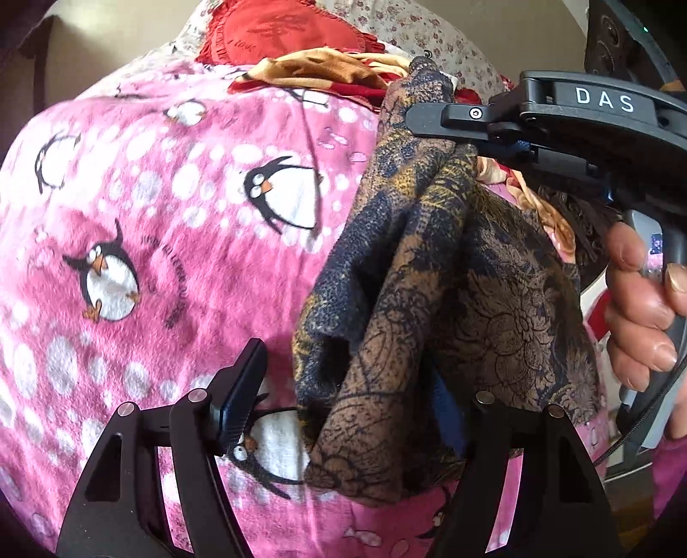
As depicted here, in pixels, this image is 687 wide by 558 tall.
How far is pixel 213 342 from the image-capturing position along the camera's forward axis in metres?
0.08

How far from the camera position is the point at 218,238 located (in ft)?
0.33

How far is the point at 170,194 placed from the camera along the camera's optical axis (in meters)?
0.10

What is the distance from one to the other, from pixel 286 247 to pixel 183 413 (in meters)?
0.08

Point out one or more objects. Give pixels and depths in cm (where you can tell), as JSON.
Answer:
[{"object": "pink penguin blanket", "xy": [150, 223]}, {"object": "dark brown-and-navy patterned garment", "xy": [430, 275], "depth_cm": 8.1}]

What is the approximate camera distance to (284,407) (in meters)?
0.09

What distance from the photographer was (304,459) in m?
0.08

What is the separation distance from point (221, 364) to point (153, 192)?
82 mm

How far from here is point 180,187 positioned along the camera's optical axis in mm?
101

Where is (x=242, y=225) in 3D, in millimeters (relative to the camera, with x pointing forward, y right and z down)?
(108, -42, -24)

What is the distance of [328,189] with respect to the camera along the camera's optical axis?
136 mm

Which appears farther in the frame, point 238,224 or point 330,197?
point 330,197

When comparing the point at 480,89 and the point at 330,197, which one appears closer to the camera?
the point at 330,197

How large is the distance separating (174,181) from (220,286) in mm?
61

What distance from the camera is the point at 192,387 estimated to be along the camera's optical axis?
7.1 cm

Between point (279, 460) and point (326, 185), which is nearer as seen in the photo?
point (279, 460)

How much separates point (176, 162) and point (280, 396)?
0.12 meters

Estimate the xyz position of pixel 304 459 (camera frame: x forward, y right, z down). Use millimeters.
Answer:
(79, -13, 64)
